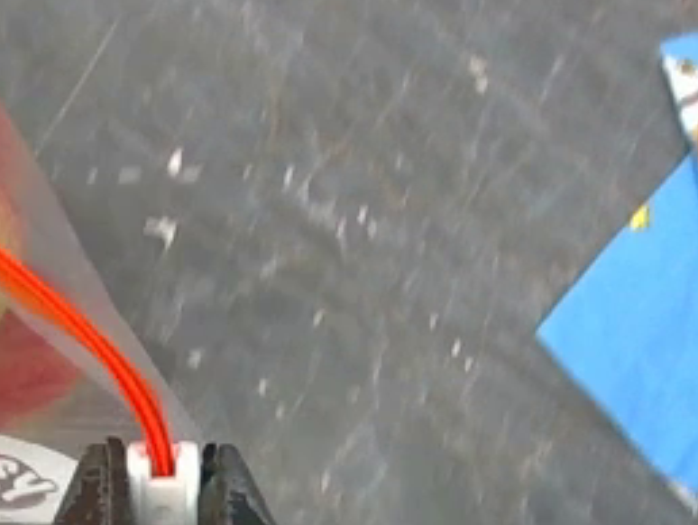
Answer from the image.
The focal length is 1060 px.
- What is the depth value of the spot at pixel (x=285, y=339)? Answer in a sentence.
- The spot at pixel (x=285, y=339) sits about 377 millimetres away.
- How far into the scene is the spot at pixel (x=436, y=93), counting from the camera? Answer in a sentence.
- The camera is 418 millimetres from the spot at pixel (x=436, y=93).
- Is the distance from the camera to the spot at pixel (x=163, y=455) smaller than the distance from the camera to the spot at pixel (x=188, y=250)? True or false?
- true
